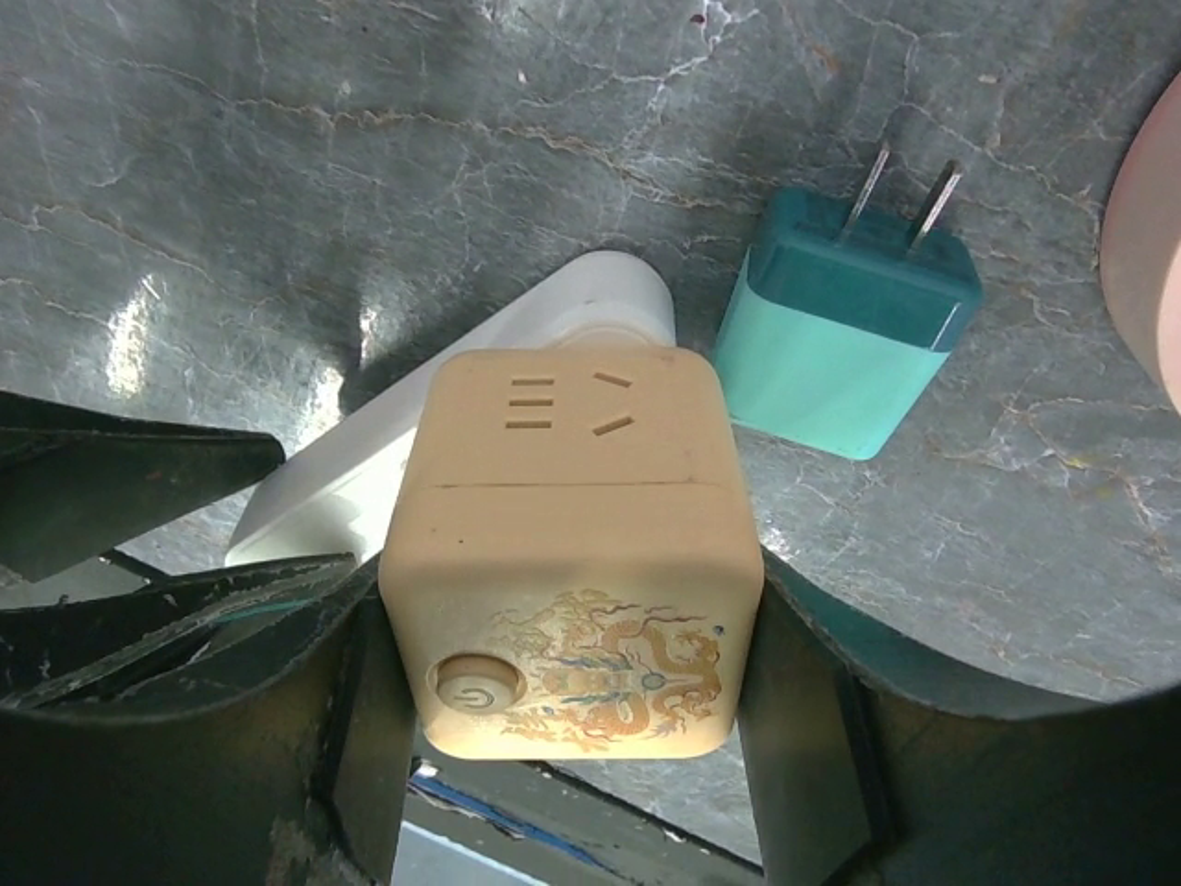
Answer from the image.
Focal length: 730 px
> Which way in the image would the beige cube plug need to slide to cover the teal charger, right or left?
right
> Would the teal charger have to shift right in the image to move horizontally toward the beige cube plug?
no
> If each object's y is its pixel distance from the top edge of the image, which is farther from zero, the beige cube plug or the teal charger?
the beige cube plug
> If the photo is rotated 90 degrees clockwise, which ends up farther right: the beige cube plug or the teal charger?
the teal charger
